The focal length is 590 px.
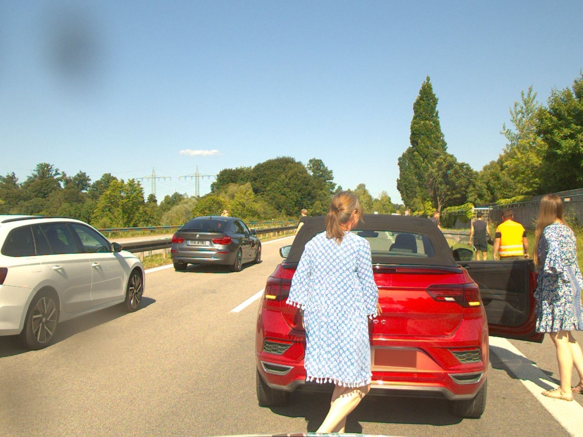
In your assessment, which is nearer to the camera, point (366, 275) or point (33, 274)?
point (366, 275)

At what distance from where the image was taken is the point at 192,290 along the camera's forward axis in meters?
11.9

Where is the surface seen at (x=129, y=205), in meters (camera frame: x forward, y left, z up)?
(71.07, 19.62, 1.54)

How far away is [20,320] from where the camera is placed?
6.20 meters

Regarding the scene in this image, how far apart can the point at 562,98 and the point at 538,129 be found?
176 centimetres

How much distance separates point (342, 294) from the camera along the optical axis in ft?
11.7

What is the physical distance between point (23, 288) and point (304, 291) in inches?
153

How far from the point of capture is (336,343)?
3.50 m

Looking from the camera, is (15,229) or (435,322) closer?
(435,322)

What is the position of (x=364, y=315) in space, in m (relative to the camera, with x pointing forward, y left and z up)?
(3.58, -0.44, -0.56)

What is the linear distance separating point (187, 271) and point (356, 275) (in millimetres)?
12632

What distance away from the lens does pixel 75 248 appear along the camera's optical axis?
296 inches

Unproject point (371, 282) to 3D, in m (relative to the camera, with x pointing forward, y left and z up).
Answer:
(3.67, -0.50, -0.38)

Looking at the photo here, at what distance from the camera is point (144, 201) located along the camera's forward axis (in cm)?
7389

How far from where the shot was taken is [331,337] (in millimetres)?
3504

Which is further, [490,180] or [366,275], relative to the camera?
[490,180]

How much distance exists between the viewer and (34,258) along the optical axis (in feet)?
21.6

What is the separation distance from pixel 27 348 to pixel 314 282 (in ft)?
13.8

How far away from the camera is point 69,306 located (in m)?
7.23

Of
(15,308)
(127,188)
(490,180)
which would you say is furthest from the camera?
(127,188)

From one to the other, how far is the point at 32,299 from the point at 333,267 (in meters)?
4.23

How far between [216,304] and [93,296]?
2.74 m

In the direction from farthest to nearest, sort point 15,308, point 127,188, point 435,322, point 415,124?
1. point 127,188
2. point 415,124
3. point 15,308
4. point 435,322
